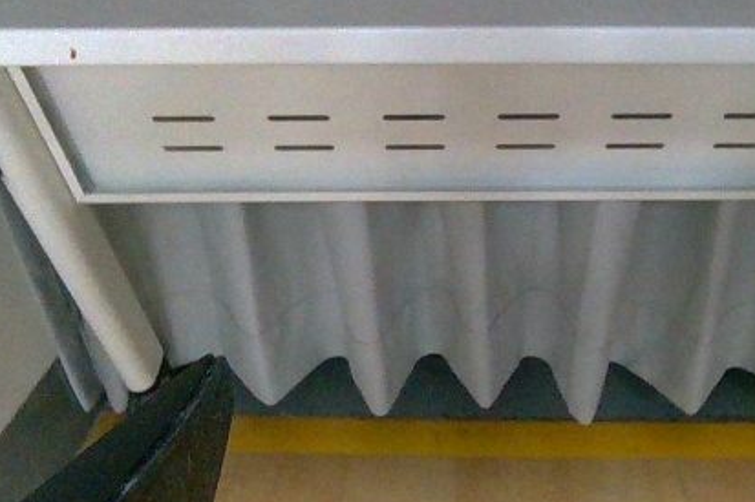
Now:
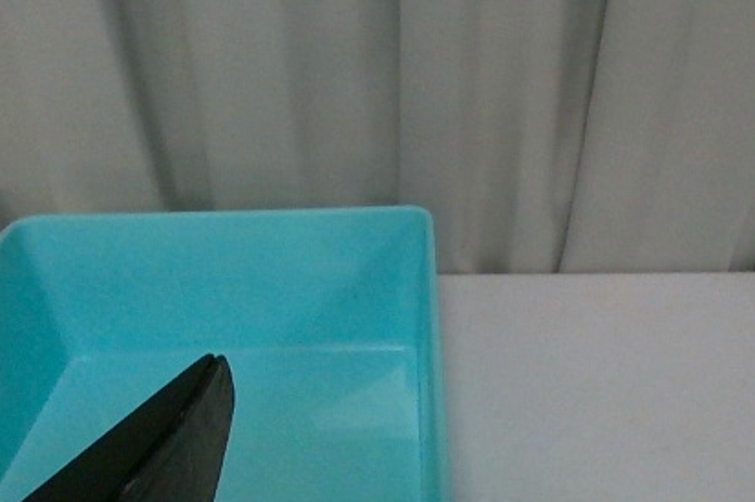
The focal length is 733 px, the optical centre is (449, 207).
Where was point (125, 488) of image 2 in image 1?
on the gripper
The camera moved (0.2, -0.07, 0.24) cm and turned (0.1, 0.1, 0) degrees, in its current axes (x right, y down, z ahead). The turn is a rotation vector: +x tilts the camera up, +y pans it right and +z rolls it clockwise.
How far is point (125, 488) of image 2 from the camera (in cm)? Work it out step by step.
In image 1: it moves with the camera, so can't triangulate
Depth by eye ≈ 7.2 cm
